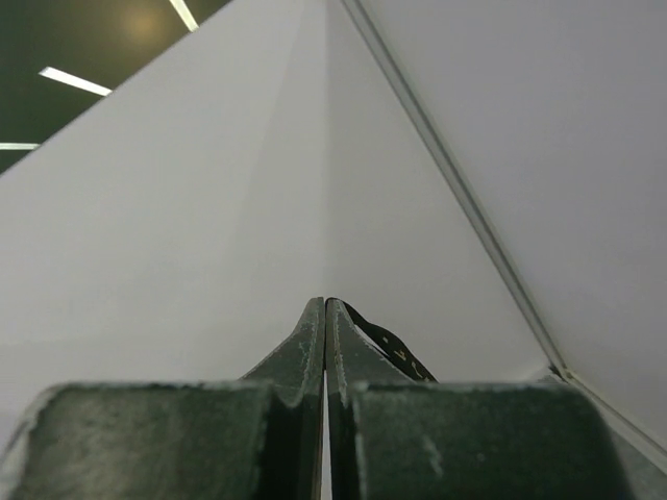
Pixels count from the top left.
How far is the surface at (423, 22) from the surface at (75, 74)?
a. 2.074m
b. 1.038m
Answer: a
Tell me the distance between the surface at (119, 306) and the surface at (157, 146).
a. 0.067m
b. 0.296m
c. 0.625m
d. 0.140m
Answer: b
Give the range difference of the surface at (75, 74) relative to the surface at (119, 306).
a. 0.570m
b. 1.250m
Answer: b
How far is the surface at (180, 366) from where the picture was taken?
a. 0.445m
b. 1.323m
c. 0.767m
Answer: c
